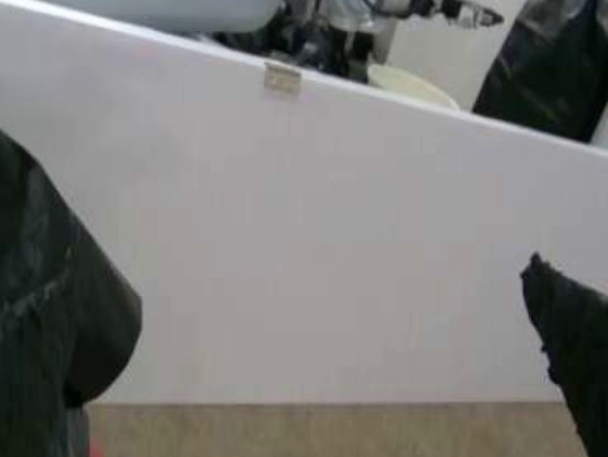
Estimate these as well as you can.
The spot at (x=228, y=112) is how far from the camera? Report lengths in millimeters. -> 630
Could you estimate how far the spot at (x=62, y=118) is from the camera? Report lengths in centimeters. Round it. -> 56
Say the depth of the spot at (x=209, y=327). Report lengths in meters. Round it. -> 0.73
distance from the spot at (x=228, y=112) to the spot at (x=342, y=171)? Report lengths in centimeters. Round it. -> 17
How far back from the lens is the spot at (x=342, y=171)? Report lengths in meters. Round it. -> 0.71
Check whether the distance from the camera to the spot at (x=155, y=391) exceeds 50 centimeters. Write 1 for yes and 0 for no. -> 1
